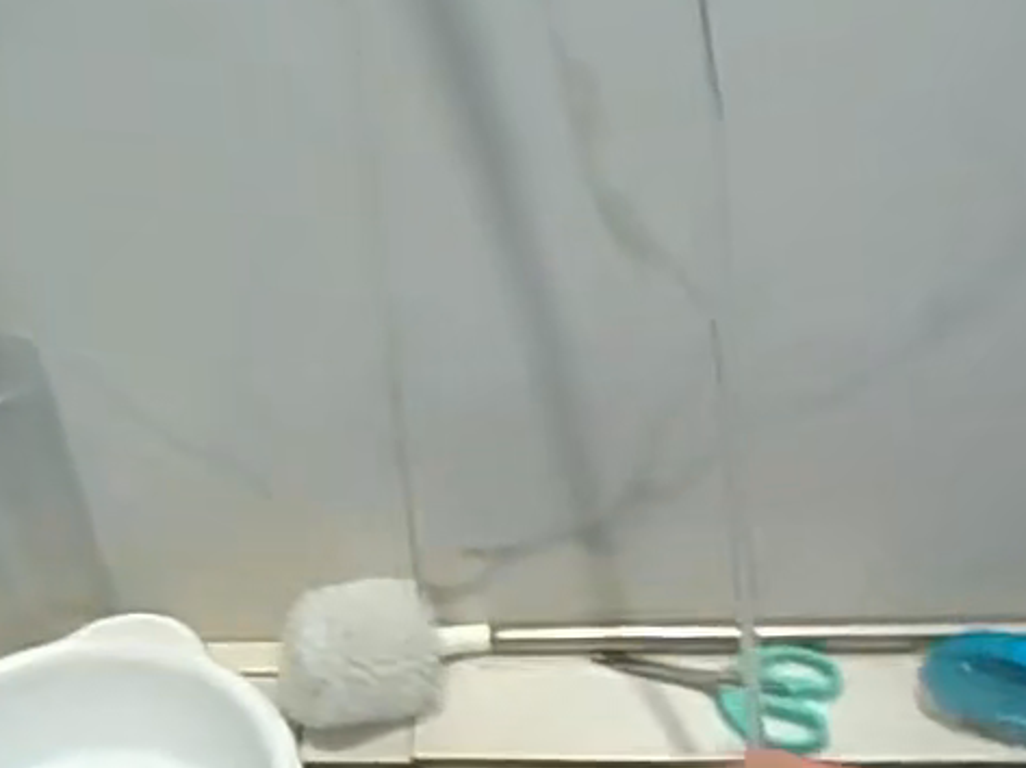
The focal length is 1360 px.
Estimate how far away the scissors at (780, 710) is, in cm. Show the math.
Edges: (594, 658), (832, 707)
Actual span across the line of sight ≈ 12.4 cm
Apparent span = √((832 − 594)² + (707 − 658)²) = 243 px
Depth = focal length × actual span / apparent span = 1360 × 12.4 / 243 = 69.4 cm
